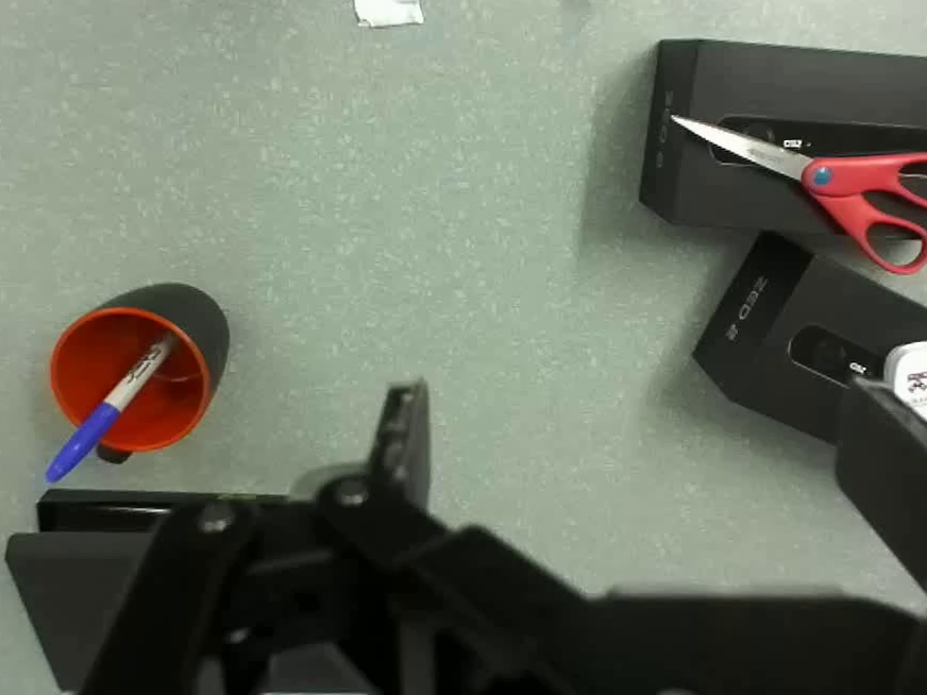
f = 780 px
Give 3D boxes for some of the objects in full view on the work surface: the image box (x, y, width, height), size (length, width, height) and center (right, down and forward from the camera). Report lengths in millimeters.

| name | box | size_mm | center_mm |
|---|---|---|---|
| black and orange mug | [50, 283, 180, 179] | [95, 90, 89] | [-191, 6, 493] |

